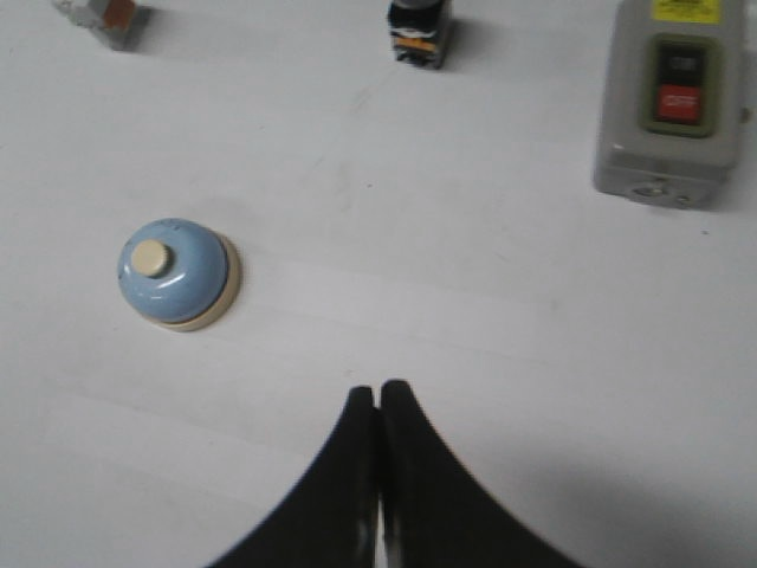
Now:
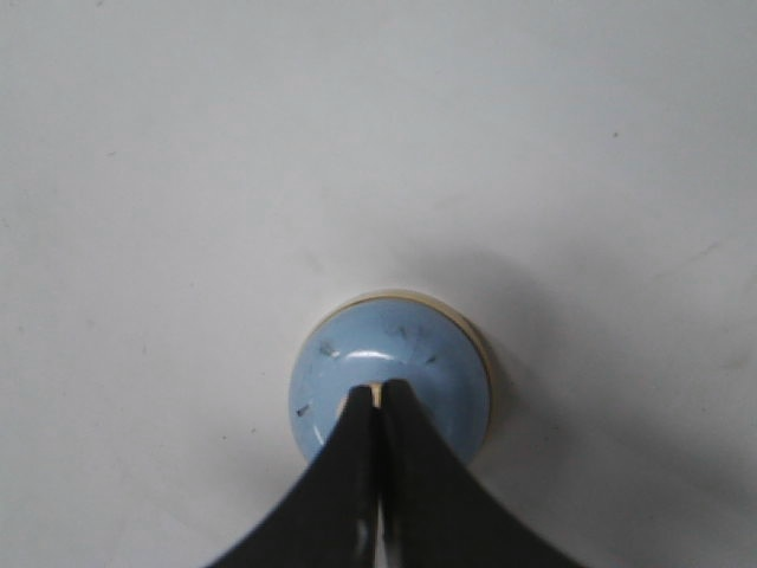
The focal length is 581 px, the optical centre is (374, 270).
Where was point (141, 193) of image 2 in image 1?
[33, 227]
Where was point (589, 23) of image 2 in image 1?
[240, 84]
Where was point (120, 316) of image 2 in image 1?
[29, 293]
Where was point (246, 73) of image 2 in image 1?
[81, 154]
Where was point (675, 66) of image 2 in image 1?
[283, 90]
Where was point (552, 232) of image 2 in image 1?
[247, 177]
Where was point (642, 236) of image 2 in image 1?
[289, 165]
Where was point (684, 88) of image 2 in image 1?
[289, 98]
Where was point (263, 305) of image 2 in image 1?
[108, 261]
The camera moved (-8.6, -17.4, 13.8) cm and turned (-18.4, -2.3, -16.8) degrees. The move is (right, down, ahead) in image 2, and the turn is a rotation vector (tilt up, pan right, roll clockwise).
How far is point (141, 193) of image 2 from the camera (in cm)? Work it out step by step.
Match in image 1: (33, 227)
Lens distortion: small
Corrected for the turn = (33, 227) rotated by (18.4, 2.3, 16.8) degrees = (86, -73)
Disparity in y = -73 - 193 = -266 px
Pixels from centre = -73 - 270 = -343 px
Depth = (focal length × move down - pixels from centre × move ahead) / disparity = (581 × (-17.4) - (-343) × 13.8) / (-266) = (-10109.4 - (-4733.4)) / (-266) = -5376 / (-266) = 20.2 cm
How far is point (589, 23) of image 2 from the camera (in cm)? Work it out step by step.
Match in image 1: (240, 84)
Lens distortion: small
Corrected for the turn = (240, 84) rotated by (18.4, 2.3, 16.8) degrees = (342, -185)
Disparity in x = 342 - 589 = -247 px
Pixels from centre = 342 - 374 = -32 px
Depth = (focal length × move right - pixels from centre × move ahead) / disparity = (581 × (-8.6) - (-32) × 13.8) / (-247) = (-4996.6 - (-441.6)) / (-247) = -4555 / (-247) = 18.4 cm
